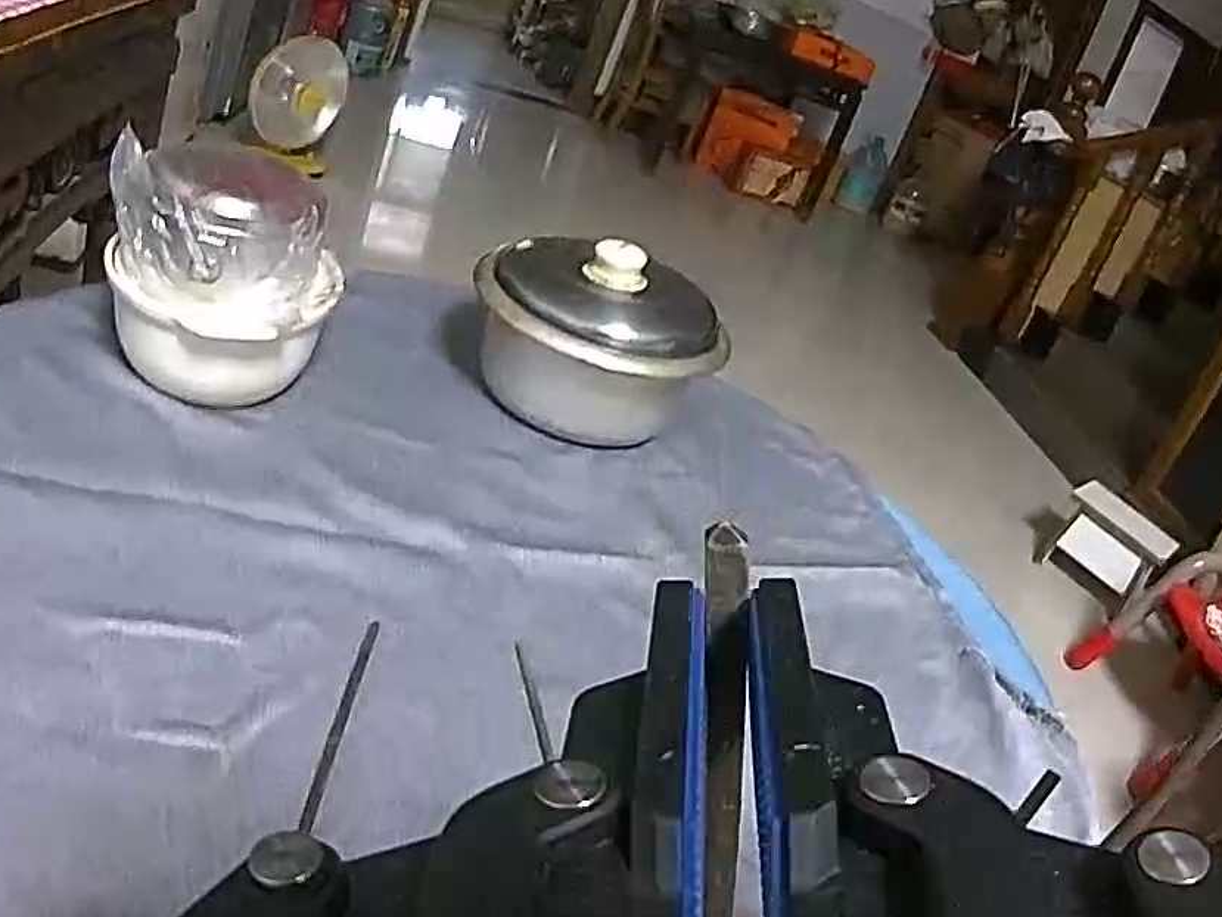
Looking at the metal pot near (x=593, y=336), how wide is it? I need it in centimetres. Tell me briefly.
The width of the metal pot near (x=593, y=336) is 19.9cm.
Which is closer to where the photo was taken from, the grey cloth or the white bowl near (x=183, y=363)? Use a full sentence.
The grey cloth and the white bowl near (x=183, y=363) differ in depth, and the closer of them is the grey cloth.
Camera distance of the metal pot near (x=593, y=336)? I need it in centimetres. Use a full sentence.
In camera coordinates, the metal pot near (x=593, y=336) has a depth of 67.5cm.
